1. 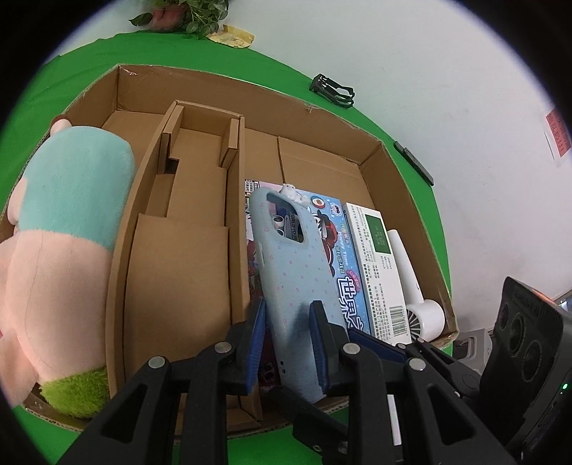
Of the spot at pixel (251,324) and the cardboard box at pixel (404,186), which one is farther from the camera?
The cardboard box at pixel (404,186)
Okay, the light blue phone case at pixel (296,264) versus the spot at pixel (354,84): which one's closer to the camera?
The light blue phone case at pixel (296,264)
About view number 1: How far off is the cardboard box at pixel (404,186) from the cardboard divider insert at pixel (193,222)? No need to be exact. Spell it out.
Thirty centimetres
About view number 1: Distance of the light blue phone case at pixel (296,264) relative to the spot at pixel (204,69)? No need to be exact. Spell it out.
Fifty-four centimetres
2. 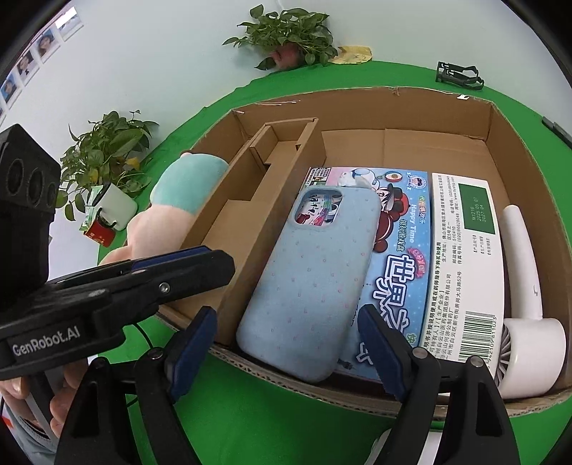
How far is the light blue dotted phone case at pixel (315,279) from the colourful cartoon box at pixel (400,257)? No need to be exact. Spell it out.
Seven centimetres
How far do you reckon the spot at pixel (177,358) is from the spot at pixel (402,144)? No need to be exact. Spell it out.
Thirty-seven centimetres
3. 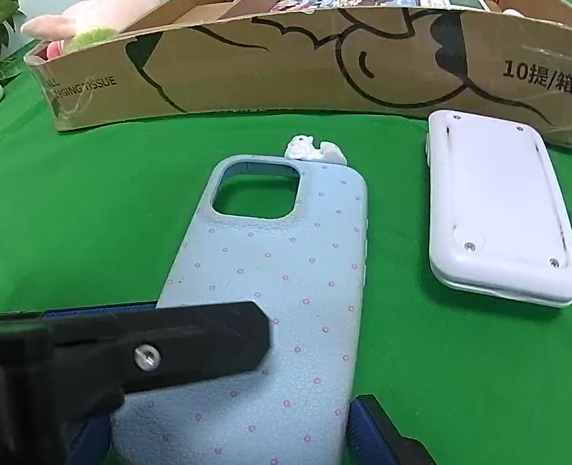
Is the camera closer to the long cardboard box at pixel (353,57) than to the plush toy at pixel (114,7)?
Yes
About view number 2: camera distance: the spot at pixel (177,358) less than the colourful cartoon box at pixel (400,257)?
Yes
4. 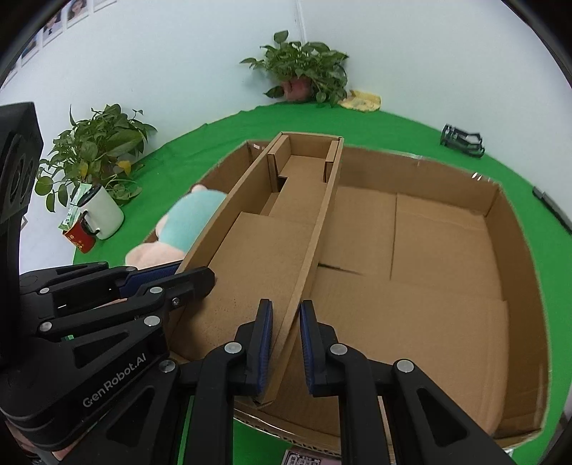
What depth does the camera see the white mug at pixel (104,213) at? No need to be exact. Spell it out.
Forty-two centimetres
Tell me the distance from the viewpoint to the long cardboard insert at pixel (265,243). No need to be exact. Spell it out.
Nineteen centimetres
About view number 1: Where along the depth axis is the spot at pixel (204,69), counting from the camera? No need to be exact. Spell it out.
Thirty-eight centimetres
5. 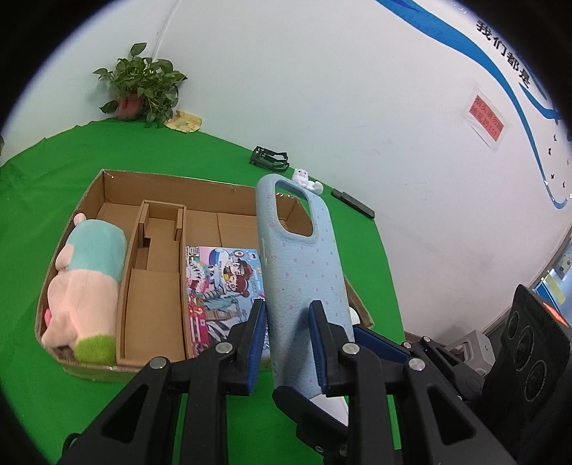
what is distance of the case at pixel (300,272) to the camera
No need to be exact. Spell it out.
Fourteen centimetres
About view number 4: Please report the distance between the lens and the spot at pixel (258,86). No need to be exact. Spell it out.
Ninety-nine centimetres
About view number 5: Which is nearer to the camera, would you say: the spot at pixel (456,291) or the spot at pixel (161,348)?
The spot at pixel (161,348)
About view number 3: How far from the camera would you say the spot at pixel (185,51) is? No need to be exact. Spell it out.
Twenty-six centimetres
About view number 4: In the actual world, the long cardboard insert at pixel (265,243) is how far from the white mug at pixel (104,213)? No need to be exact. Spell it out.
Fifty-one centimetres
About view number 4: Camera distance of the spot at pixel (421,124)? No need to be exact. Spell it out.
Seventy centimetres
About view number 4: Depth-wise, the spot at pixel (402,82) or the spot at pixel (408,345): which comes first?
The spot at pixel (408,345)
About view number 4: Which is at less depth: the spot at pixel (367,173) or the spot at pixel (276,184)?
The spot at pixel (276,184)
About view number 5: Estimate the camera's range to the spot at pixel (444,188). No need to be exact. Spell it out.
Eighty-two centimetres
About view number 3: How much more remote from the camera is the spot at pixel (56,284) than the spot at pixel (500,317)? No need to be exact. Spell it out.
Five centimetres
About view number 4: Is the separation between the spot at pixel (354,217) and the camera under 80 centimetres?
Yes
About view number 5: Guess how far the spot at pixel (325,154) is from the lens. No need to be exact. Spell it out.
Eighty-seven centimetres
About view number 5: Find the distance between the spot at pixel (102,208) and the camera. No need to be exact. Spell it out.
Thirty-two centimetres
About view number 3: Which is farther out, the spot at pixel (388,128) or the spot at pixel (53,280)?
The spot at pixel (388,128)
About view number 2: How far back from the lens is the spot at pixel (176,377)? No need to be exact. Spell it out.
Six centimetres
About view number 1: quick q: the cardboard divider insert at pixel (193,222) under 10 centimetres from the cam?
No
